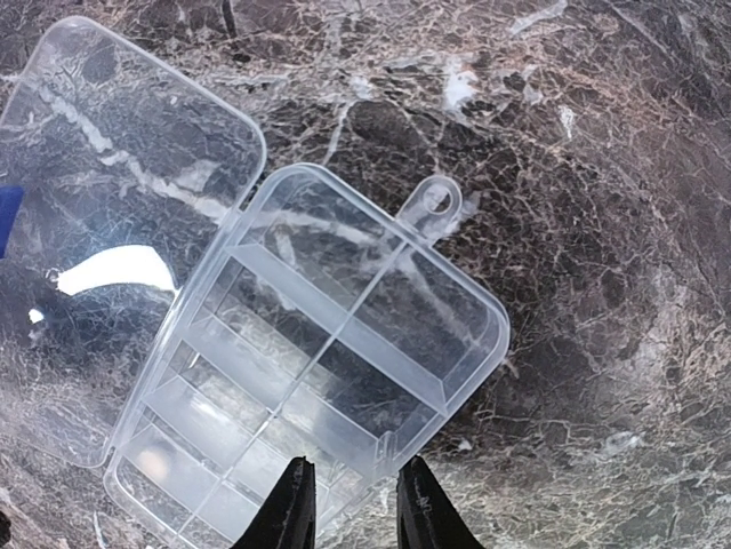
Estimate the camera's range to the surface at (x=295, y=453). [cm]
Estimated at 11.1 cm.
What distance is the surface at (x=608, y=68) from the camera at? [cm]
The camera is 8.4 cm from the surface at (x=608, y=68).
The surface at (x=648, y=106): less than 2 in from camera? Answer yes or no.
no
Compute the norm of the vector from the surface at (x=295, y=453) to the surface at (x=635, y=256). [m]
Estimated: 0.116 m.
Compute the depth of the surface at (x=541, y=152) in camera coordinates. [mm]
Around 91 mm.
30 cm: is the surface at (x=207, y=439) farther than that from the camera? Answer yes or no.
no
